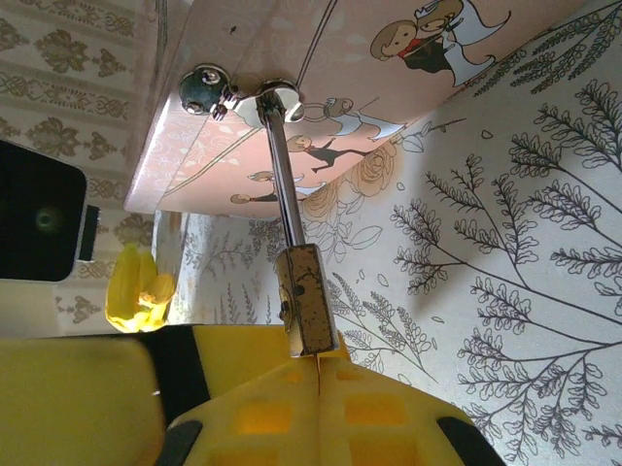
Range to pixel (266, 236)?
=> It's 24.4 cm away.
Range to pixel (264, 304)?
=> It's 23.9 cm away.
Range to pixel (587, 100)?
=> It's 9.2 cm away.
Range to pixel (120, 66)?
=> It's 65.4 cm away.
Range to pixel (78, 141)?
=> It's 63.0 cm away.
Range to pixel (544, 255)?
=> It's 9.8 cm away.
